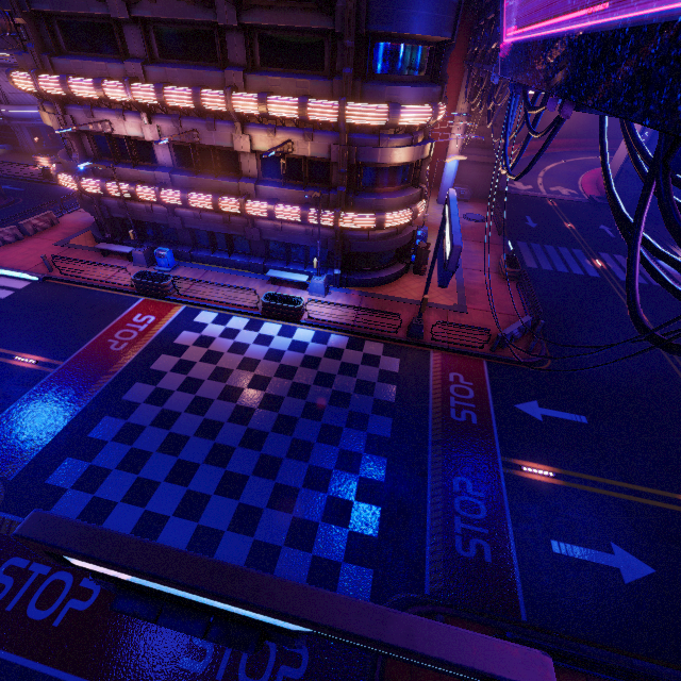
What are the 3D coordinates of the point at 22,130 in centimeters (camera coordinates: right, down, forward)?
(-3562, -2357, 3819)

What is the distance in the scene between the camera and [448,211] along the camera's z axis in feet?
38.7

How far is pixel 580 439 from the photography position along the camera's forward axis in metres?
13.6

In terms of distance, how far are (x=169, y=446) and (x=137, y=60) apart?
17.6 metres

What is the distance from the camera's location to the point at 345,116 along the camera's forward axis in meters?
14.8

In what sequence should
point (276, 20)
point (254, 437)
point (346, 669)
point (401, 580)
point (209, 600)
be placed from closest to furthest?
1. point (209, 600)
2. point (346, 669)
3. point (401, 580)
4. point (254, 437)
5. point (276, 20)

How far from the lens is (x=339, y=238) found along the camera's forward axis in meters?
19.0

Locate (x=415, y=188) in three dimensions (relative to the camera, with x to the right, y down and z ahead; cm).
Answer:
(420, -849, 1906)

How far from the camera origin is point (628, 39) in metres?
3.90

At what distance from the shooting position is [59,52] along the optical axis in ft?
54.7

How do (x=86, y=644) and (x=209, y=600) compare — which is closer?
(x=209, y=600)

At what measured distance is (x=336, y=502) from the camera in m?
11.2

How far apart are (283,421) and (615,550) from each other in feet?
38.3

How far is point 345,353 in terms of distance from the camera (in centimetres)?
1672

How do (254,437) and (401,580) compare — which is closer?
(401,580)

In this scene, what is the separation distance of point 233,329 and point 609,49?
53.7 ft

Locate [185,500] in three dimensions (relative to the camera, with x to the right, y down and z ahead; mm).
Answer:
(-5009, 5181, 11016)

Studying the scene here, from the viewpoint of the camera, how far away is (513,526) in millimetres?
10961

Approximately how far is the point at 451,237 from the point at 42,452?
1550cm

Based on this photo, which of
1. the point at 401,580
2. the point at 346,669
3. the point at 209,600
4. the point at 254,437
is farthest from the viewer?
the point at 254,437

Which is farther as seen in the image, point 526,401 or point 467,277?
point 467,277

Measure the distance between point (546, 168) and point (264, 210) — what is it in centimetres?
4814

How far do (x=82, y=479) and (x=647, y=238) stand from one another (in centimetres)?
1594
